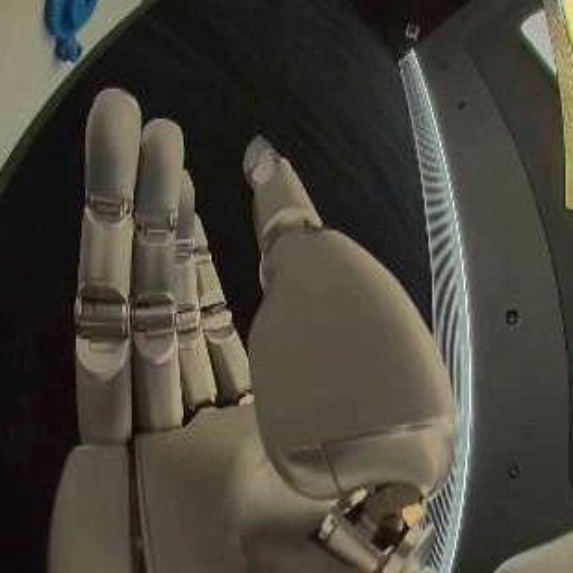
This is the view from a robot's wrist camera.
Between the spot at pixel (75, 73) and the spot at pixel (358, 36), the nearer to the camera turns out to be the spot at pixel (75, 73).
Behind the spot at pixel (336, 123), at a greater camera distance, sits the spot at pixel (349, 88), by 0.135 m.
Subtracting the depth of the spot at pixel (399, 25) from that of the spot at pixel (399, 62) gives 0.259 m.
The camera sees the spot at pixel (171, 102) at a depth of 0.470 m.
